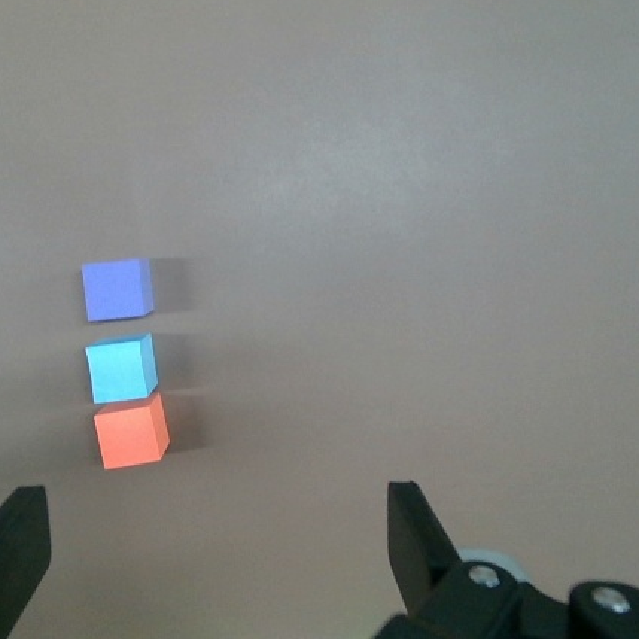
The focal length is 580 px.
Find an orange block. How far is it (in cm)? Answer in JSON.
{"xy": [131, 426], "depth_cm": 61.5}
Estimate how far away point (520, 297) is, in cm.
65.2
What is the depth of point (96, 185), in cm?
65.5
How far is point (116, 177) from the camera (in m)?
0.653
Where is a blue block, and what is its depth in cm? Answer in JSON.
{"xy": [122, 364], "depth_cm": 60.7}
